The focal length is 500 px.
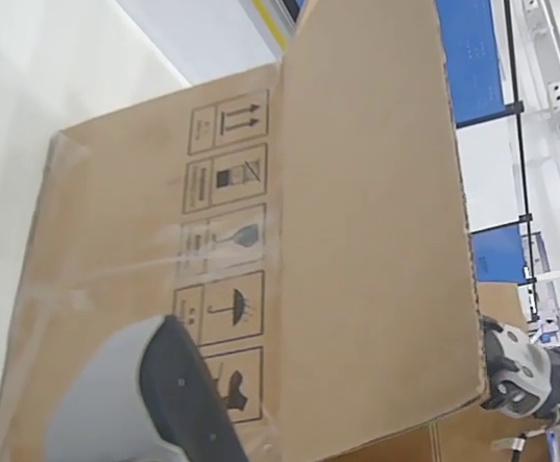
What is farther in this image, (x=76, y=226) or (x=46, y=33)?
(x=46, y=33)

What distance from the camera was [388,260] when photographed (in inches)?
6.79

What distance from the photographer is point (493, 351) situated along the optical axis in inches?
13.41

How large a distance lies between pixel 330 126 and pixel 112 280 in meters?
0.151

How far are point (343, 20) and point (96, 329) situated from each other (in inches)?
7.84

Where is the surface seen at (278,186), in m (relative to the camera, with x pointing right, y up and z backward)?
(0.000, 0.023, -0.283)

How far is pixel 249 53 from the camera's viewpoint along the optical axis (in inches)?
93.65

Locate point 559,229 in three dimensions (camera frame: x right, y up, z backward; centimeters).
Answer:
(355.8, 11.4, -596.7)

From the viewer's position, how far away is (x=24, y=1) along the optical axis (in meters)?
0.398

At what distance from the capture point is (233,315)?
0.257 meters

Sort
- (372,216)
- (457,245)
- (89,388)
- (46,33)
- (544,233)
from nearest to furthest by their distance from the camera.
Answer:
(89,388), (457,245), (372,216), (46,33), (544,233)

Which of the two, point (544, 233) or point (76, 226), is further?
point (544, 233)

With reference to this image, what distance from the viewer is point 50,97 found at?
1.298 ft

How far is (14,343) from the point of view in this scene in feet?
1.017

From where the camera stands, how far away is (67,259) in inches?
13.02

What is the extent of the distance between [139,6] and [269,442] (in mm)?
1750

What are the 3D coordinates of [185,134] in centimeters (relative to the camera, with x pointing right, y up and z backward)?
(-5.3, 5.6, -33.9)

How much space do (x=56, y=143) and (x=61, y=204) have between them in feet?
0.169

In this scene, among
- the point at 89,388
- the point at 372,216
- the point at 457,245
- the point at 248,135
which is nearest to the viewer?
the point at 89,388

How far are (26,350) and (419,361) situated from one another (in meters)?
0.239

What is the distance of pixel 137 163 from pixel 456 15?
8.576ft

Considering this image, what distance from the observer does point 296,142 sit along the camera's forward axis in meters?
0.267

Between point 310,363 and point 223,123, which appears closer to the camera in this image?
point 310,363
